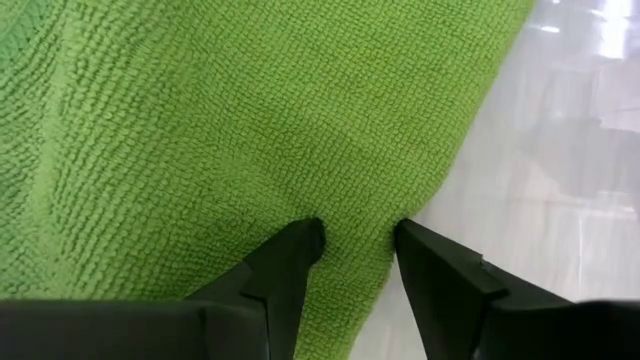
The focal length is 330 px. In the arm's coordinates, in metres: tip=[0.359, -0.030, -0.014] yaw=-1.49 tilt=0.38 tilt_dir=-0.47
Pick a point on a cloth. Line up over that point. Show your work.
Cloth: at (357, 235)
Going straight down, the gripper lands at: (349, 238)
Gap right in the image ≈ 0.002 m
Gap up in the image ≈ 0.001 m
Image right, in the arm's axes = (cos(yaw), sin(yaw)) = (cos(-1.49), sin(-1.49)) = (0.081, -0.997)
Image up, in the arm's axes = (-sin(yaw), cos(yaw)) = (0.997, 0.081)
Move = gap right · image right + gap up · image up = 0.002 · (0.081, -0.997) + 0.001 · (0.997, 0.081) = (0.001, -0.002) m
Target = tip + move = (0.359, -0.030) + (0.001, -0.002) = (0.360, -0.032) m
Length of the move = √(0.001² + (-0.002)²) = 0.002 m
Lined up already (within 0.02 m)? 0.002 < 0.02, so yes
